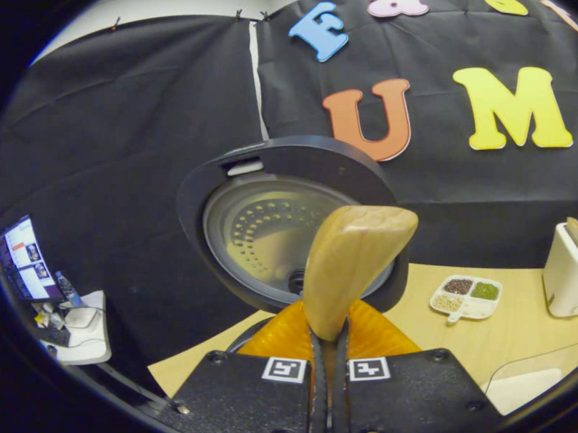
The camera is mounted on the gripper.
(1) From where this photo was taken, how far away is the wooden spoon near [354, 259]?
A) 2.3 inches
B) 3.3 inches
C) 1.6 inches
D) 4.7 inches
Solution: B
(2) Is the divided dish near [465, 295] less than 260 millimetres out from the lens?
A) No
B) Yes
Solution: A
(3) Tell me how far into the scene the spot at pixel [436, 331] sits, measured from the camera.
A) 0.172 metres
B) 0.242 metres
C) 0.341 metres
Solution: C
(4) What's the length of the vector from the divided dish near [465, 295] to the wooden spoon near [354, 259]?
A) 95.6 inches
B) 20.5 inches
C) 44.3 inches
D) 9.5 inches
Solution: B
